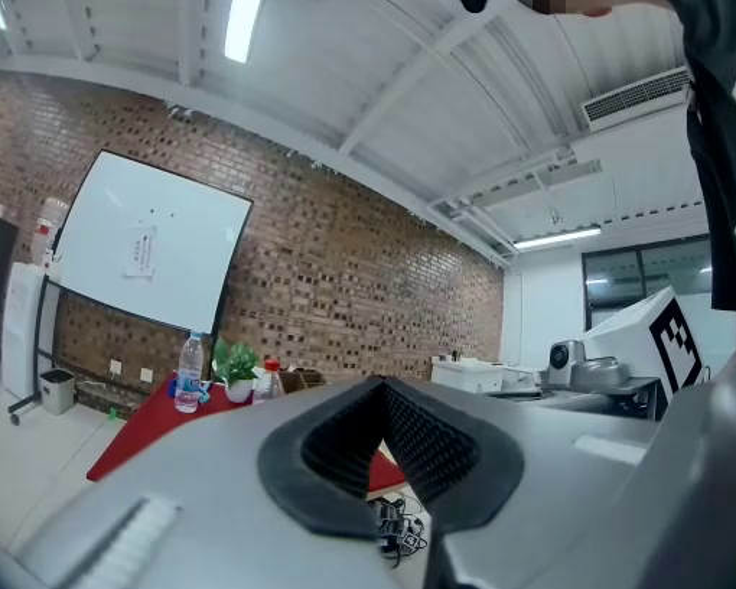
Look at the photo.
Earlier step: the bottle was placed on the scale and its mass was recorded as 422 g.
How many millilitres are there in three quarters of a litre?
There are 750 millilitres in three quarters of a litre.
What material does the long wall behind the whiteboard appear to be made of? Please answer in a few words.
Brown brick
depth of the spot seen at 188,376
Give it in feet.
I'd estimate 1.6 ft.
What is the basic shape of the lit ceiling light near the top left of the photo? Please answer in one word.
Rectangular
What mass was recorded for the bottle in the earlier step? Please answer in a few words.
422 g
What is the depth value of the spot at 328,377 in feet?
Maybe 6.1 ft.
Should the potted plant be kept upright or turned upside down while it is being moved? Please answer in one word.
Upright
